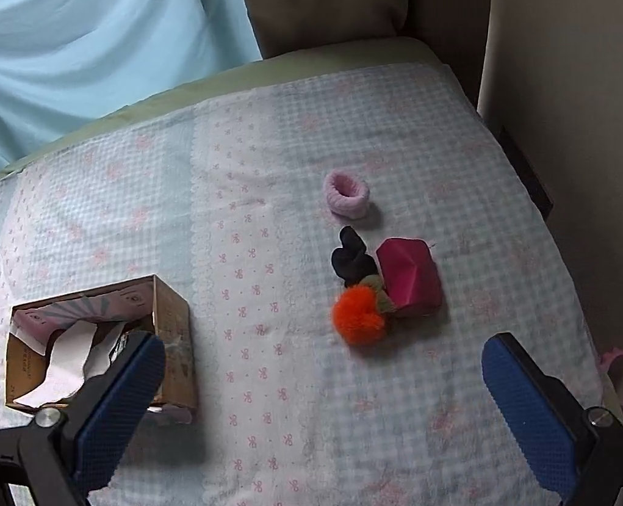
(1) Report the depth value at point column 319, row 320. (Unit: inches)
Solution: Estimated at 19.5 in.
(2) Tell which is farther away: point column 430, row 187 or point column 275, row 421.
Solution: Point column 430, row 187 is further.
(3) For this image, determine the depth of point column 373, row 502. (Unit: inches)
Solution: Its depth is about 14.5 in.
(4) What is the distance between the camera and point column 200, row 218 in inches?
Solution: Close to 24.2 in.
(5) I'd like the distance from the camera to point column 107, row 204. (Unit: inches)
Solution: Looks like 26.7 in.
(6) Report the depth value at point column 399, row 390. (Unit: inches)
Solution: 16.9 in or so.
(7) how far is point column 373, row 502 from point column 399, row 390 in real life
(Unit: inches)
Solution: 5.7 in or so.
